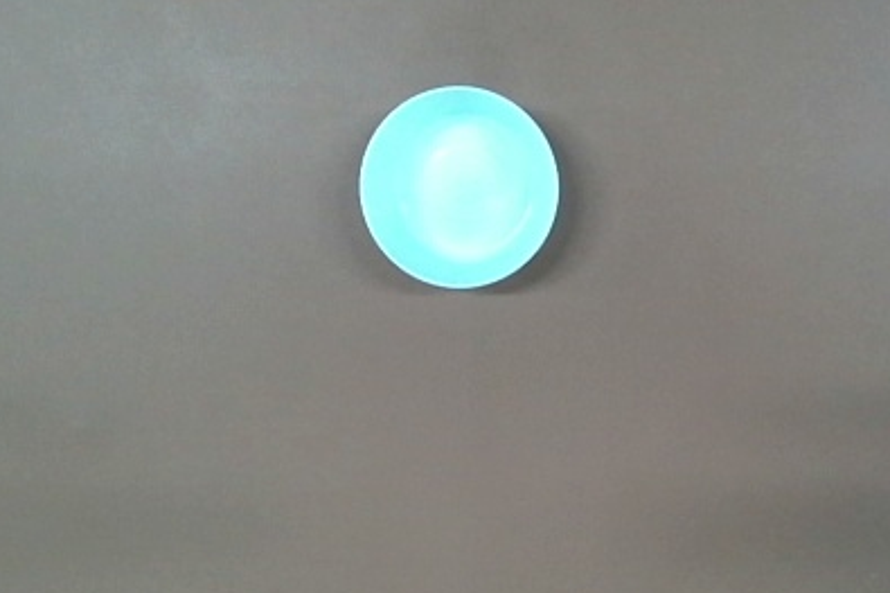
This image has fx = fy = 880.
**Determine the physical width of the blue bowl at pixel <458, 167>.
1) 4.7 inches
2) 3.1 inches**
1

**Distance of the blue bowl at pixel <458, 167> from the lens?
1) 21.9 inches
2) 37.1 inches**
1

